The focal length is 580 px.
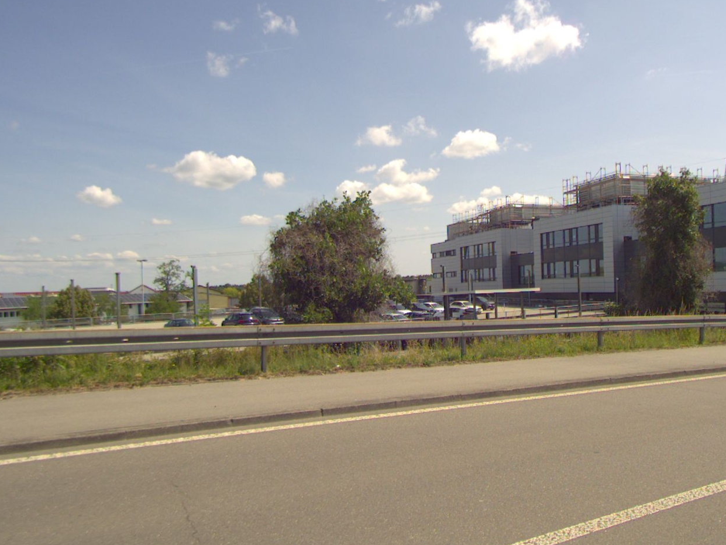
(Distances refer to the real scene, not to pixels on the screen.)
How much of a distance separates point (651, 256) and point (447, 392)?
47.9 feet

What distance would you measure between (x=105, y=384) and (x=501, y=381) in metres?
5.39

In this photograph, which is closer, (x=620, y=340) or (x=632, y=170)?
(x=620, y=340)

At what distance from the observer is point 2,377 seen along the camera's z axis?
8015 mm

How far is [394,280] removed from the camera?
13.2 metres

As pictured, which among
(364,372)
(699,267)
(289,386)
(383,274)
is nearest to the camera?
(289,386)

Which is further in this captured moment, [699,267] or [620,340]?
[699,267]

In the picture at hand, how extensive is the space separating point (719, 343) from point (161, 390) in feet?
41.5

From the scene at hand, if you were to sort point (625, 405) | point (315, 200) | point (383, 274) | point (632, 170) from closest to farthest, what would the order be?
point (625, 405), point (383, 274), point (315, 200), point (632, 170)

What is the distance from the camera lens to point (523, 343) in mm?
12290

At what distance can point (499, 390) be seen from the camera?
7.86 m

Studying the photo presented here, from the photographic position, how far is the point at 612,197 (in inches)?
3010

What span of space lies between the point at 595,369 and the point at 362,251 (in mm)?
6203

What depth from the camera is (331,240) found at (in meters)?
13.1

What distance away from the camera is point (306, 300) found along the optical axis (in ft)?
40.9

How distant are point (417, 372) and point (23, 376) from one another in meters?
5.42

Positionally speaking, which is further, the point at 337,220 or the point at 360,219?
the point at 360,219

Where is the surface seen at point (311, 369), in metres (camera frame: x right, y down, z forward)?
(-0.82, 1.49, 9.27)

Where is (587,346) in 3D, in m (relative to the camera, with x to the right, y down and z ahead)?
(5.04, 1.59, 12.55)

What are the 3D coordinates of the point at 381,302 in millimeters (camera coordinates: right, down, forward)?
(501, 761, 15371)

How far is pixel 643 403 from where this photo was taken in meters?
6.99

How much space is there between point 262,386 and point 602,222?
71.8m

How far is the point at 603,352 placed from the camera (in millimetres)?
11419
